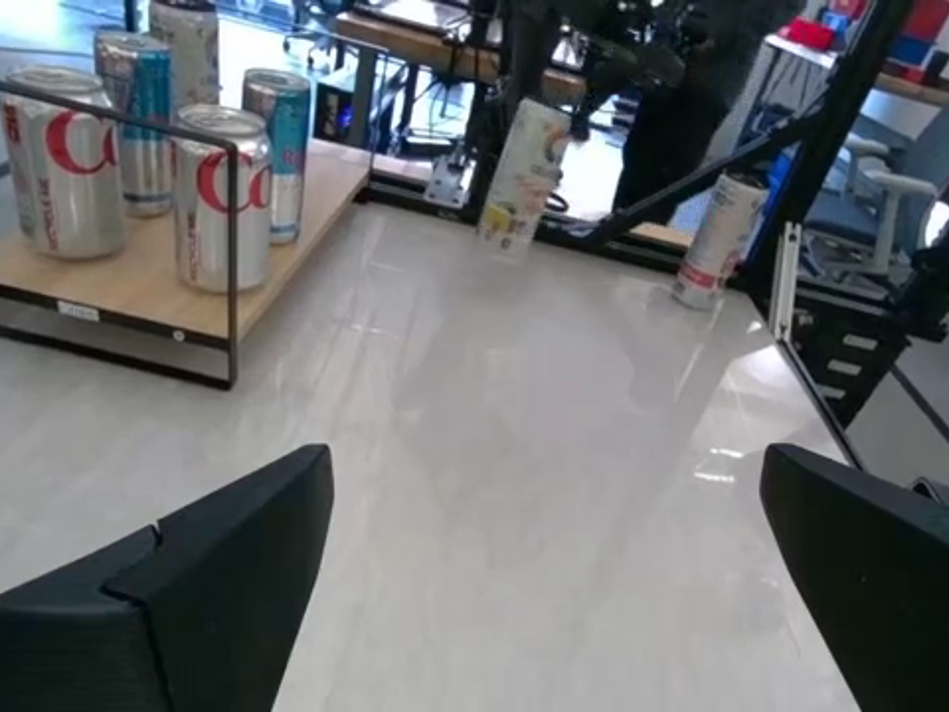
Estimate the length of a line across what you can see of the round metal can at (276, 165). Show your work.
Actual size ~ 14.0 cm
Opposite edges: (276, 70), (276, 244)
Size in pixels = 244 - 70 = 174 px
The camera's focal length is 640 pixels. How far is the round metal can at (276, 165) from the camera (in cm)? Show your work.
Distance from the camera = focal length * actual size / size in pixels = 640 * 14.0 / 174 = 51.5 cm
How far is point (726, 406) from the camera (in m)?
0.64
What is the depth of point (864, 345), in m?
0.99
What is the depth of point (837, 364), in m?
1.01
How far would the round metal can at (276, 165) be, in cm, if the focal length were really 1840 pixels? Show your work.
Distance from the camera = focal length * actual size / size in pixels = 1840 * 14.0 / 174 = 148.0 cm
